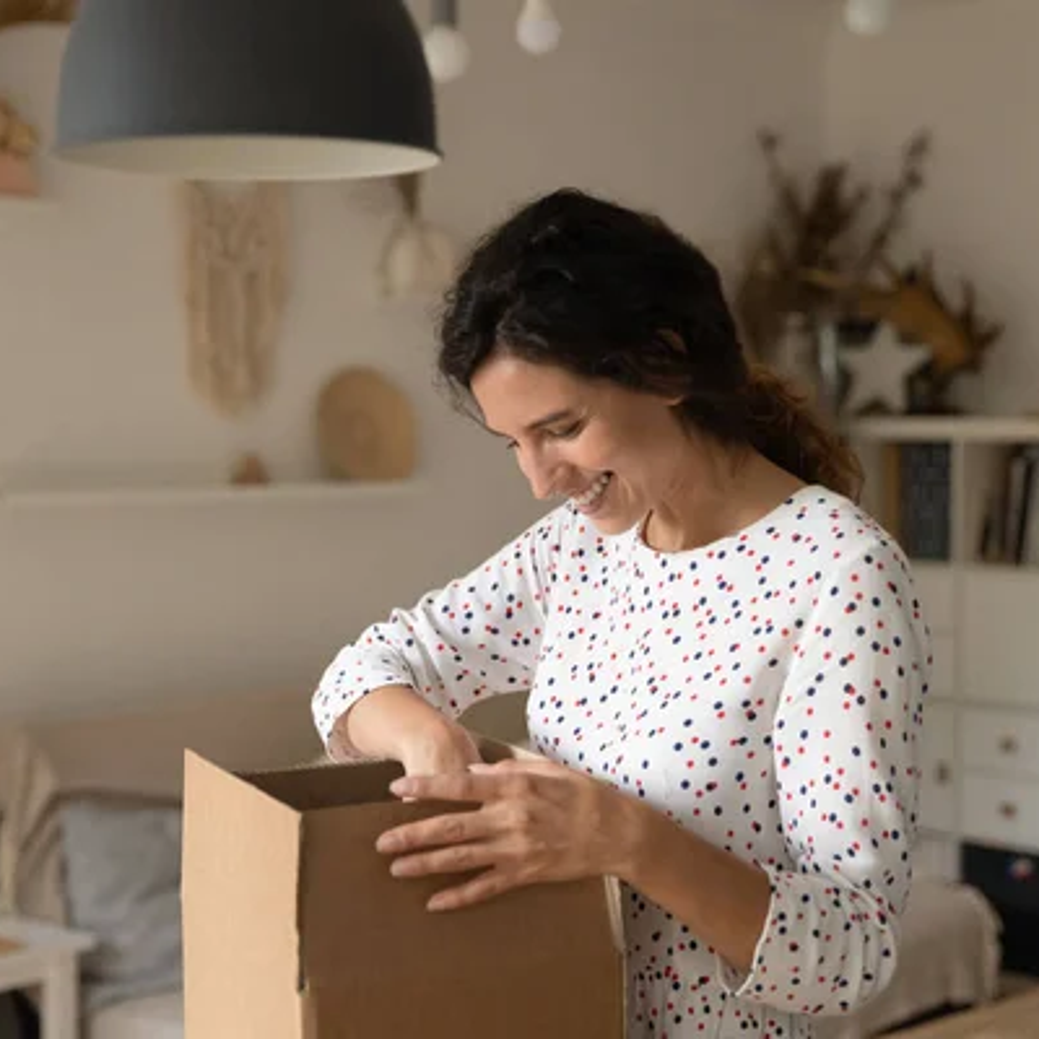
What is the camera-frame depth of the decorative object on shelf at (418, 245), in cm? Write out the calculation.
Edges: (418, 173), (400, 299)
Real span parallel to the image plane ~ 25.9 cm
Span in the image = sqrt((418 - 400)**2 + (299 - 173)**2) = 127 px
Focal length ~ 1980 px
Depth = focal length * real span / span in the image = 1980 * 25.9 / 127 = 403.8 cm
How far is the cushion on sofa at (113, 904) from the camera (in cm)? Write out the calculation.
Edges: (94, 798), (93, 1010)
Real span parallel to the image plane ~ 34.8 cm
Span in the image = sqrt((94 - 93)**2 + (1010 - 798)**2) = 212 px
Depth = focal length * real span / span in the image = 1980 * 34.8 / 212 = 325.0 cm
